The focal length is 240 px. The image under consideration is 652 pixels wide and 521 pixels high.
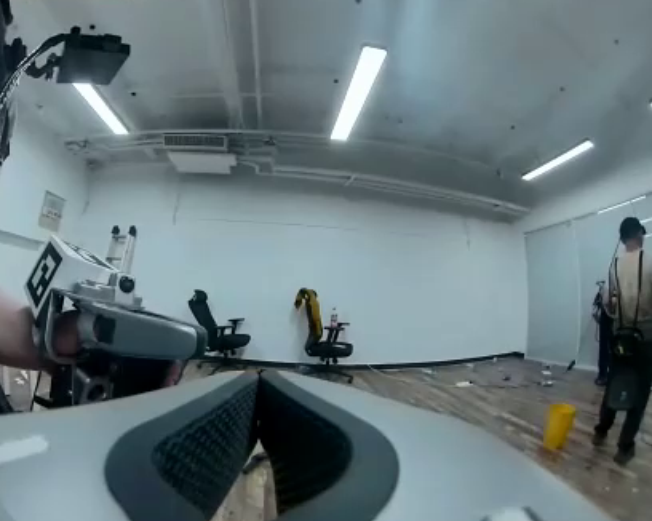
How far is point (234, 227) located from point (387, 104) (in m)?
2.742

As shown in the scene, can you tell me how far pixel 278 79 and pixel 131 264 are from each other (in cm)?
342.6

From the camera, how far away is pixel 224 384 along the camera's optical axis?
86mm

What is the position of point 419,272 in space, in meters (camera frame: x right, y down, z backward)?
(1.557, 0.200, -4.076)

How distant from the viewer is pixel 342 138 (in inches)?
108.87

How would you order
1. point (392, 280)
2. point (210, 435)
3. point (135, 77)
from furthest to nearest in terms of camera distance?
1. point (392, 280)
2. point (135, 77)
3. point (210, 435)

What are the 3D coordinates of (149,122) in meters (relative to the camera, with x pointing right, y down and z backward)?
(-2.480, -2.075, -2.607)

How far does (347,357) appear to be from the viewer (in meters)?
3.584

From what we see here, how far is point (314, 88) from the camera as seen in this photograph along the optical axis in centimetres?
257.8

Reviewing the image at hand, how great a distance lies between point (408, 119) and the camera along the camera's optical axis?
119.99 inches

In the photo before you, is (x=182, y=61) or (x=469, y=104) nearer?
(x=182, y=61)

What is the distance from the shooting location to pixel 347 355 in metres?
3.404

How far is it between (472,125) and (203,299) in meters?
4.482

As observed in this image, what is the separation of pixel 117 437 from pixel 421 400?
3438mm

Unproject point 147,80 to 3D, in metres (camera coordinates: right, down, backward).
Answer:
(-2.011, -2.217, -1.957)

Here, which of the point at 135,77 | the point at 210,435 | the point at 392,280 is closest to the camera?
the point at 210,435

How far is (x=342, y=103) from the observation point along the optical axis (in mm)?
2213

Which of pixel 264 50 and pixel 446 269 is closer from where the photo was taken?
pixel 264 50

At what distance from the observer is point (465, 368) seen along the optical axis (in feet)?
12.987

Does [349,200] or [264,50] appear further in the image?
[349,200]

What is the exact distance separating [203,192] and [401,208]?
3317 millimetres

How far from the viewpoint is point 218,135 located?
280.1 cm

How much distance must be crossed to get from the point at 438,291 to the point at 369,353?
62.16 inches
